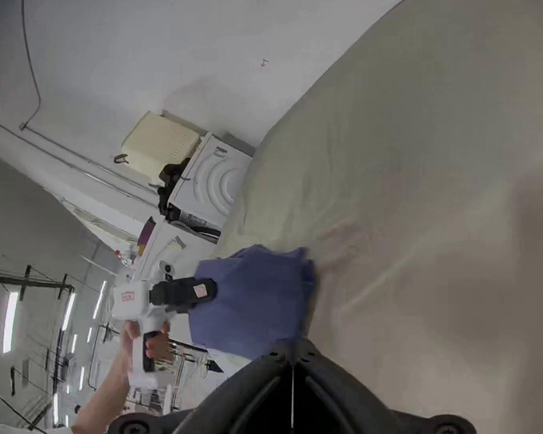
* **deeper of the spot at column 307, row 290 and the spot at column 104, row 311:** the spot at column 104, row 311
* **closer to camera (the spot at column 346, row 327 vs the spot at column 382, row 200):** the spot at column 346, row 327
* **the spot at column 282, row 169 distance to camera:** 63.3 centimeters
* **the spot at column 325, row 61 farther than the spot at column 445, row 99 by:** 72.3 centimeters
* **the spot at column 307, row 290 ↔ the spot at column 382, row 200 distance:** 14.1 centimeters
